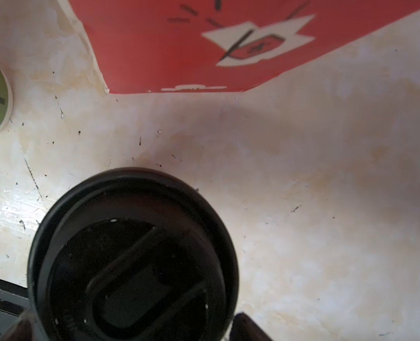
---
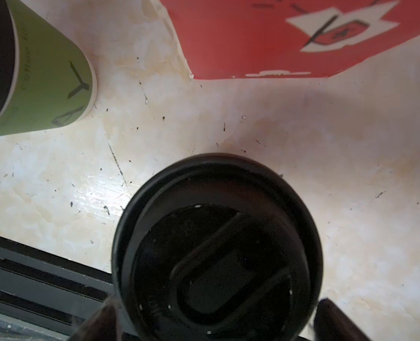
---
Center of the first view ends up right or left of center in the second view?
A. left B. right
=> B
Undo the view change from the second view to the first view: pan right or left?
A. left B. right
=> A
